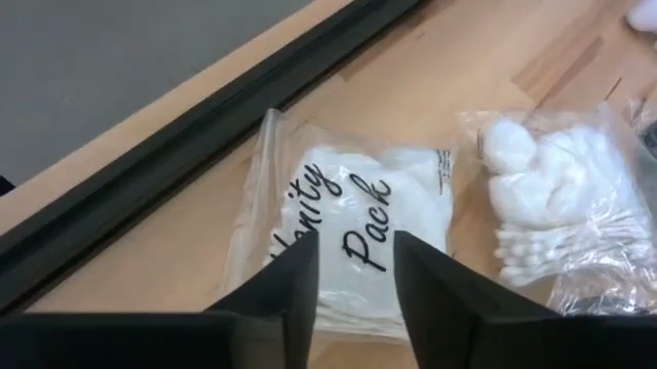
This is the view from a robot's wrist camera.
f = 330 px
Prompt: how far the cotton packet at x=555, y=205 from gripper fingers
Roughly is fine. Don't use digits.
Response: Ten centimetres.

